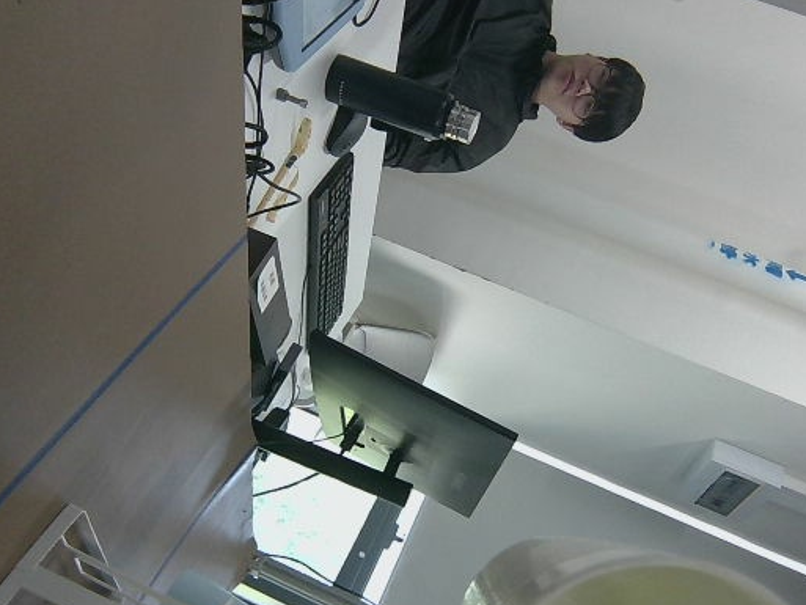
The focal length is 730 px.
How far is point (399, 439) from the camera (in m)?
1.144
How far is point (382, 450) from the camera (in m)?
1.239
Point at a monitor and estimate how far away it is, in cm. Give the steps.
Pixel: (410, 432)
Endpoints: (313, 382), (493, 475)
Span in pixels = √((493 − 313)² + (475 − 382)²) = 203 px
Actual span ≈ 31.0 cm
Distance = focal length × actual span / span in pixels = 730 × 31.0 / 203 = 111.5 cm
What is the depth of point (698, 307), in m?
2.391
